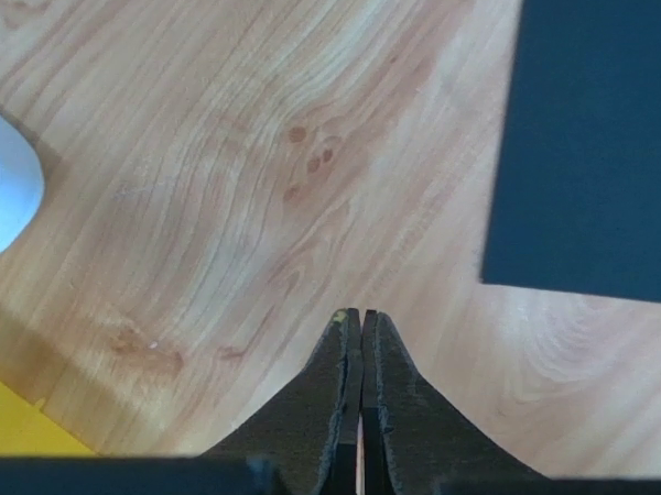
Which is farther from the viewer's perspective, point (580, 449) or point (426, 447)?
point (580, 449)

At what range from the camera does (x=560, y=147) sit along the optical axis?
0.221 m

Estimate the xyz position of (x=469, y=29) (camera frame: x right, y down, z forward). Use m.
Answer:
(0.042, -0.066, 0.214)

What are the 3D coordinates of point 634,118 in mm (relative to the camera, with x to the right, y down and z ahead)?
(95, -40, 217)

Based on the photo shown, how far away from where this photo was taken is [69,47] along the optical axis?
22.3 centimetres

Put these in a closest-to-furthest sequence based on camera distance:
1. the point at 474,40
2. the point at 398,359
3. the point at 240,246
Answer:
the point at 398,359 < the point at 474,40 < the point at 240,246

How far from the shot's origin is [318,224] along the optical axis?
0.233 m

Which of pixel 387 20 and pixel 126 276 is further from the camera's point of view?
pixel 126 276

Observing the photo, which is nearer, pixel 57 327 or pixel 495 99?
pixel 495 99

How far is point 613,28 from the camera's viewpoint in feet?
0.690

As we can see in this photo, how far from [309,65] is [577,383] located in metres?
0.139

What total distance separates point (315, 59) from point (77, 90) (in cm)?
7.5

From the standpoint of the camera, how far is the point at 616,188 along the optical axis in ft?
0.732

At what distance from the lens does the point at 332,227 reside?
0.233 metres

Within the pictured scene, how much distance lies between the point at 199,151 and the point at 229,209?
0.021m

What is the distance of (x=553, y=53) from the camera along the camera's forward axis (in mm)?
213

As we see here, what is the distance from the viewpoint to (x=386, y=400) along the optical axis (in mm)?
96

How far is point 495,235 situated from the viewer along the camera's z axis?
0.230 meters

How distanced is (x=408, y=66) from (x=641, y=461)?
161 millimetres

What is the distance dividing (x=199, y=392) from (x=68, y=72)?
0.114 meters

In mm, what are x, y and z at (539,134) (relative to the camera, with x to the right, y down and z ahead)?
(65, -35, 220)

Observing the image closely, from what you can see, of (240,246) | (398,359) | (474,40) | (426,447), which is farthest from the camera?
(240,246)

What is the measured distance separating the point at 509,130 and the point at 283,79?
72 mm
